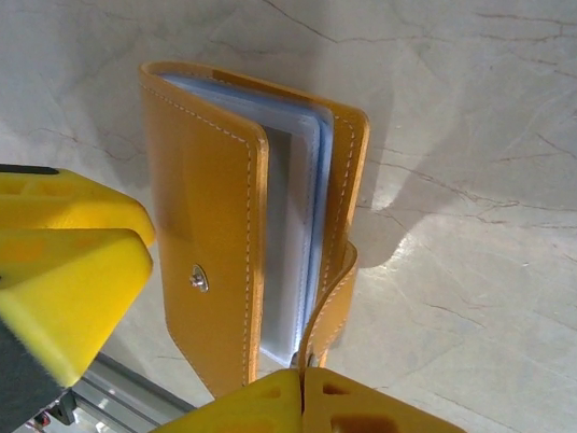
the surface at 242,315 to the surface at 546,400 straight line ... 0.102 meters
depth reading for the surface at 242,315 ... 0.111 meters
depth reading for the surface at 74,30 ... 0.166 meters
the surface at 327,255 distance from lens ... 0.119 meters
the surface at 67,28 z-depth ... 0.168 meters
